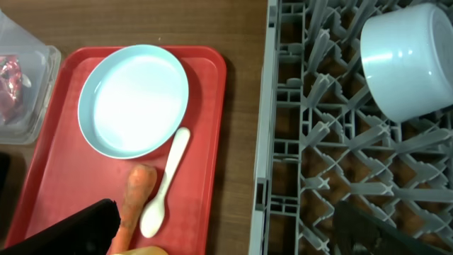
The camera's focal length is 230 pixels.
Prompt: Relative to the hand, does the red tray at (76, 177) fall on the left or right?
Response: left

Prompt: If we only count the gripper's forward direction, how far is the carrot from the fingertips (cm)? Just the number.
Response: 16.9

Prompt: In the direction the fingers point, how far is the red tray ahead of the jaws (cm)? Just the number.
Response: 21.7

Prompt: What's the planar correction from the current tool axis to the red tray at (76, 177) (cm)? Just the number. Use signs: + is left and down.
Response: 23.2, 14.7

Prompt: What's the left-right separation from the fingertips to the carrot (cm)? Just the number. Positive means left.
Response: 10.6

